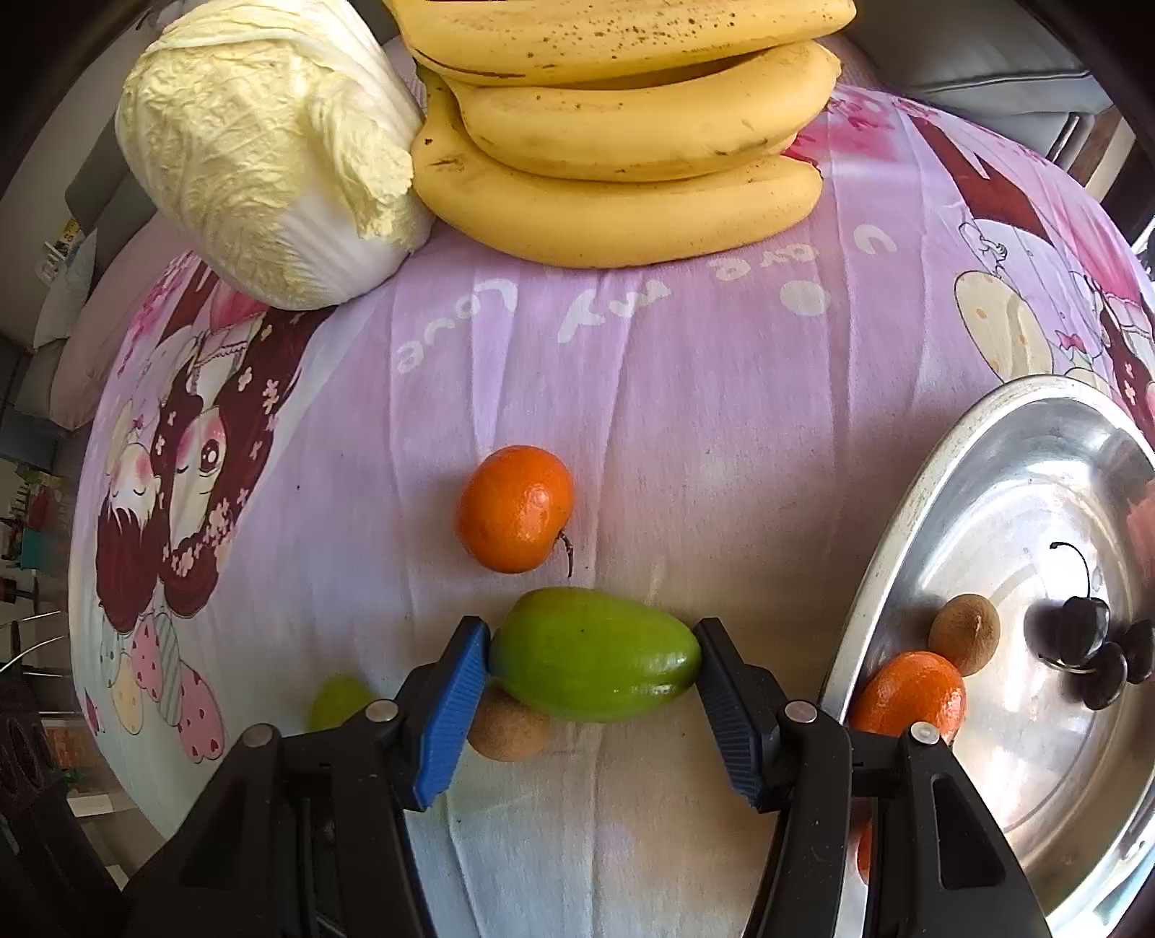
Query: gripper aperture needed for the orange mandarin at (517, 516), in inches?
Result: About 1.2 inches, judging by the image.
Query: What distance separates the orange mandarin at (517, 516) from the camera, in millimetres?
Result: Estimated at 112 millimetres.
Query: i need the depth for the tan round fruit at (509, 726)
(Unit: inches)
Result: Roughly 4.4 inches.
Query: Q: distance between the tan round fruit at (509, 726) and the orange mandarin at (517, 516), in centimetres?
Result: About 5.9 centimetres, straight-line.
